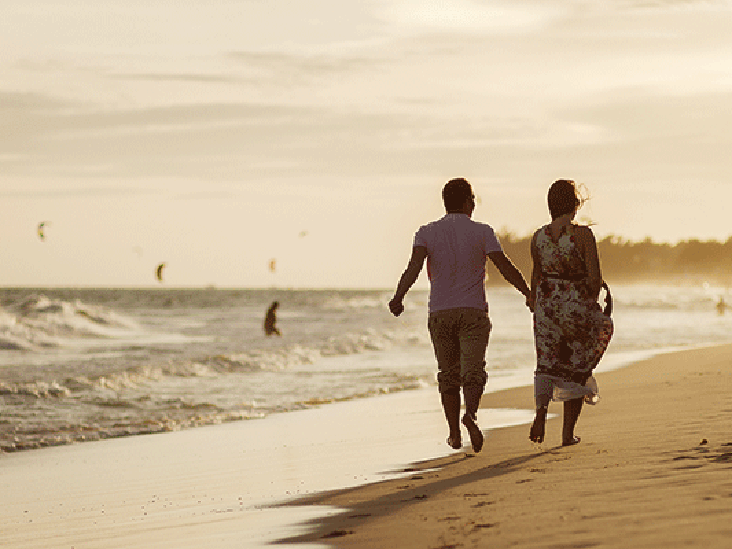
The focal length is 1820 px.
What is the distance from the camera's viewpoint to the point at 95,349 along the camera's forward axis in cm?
5017

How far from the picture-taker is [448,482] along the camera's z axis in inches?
420

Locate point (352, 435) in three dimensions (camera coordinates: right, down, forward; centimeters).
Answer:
(-13, 148, 1673)

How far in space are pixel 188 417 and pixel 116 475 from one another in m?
7.47

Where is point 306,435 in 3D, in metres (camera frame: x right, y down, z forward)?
(-0.56, 1.53, 17.26)

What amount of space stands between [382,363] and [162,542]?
26.7 m

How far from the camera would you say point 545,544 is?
7.18 meters

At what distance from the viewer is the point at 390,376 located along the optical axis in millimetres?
29766

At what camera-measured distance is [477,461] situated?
12173mm

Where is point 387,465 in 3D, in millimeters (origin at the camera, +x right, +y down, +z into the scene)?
(154, 1346, 12821)

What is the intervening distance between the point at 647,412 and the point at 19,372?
20.9 m

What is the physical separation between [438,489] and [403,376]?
19.3 metres

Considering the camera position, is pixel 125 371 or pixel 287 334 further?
pixel 287 334

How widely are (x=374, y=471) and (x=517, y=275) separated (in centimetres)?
165

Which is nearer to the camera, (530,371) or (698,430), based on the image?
(698,430)

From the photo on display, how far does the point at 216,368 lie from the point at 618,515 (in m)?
27.0

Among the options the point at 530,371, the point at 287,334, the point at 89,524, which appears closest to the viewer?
the point at 89,524

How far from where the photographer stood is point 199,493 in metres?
11.9

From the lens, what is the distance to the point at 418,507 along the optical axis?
9.30 metres

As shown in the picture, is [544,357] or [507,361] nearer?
[544,357]

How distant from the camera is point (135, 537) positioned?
9467mm

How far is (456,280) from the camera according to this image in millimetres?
12157

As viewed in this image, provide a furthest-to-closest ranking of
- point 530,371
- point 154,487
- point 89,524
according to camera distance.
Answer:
point 530,371, point 154,487, point 89,524
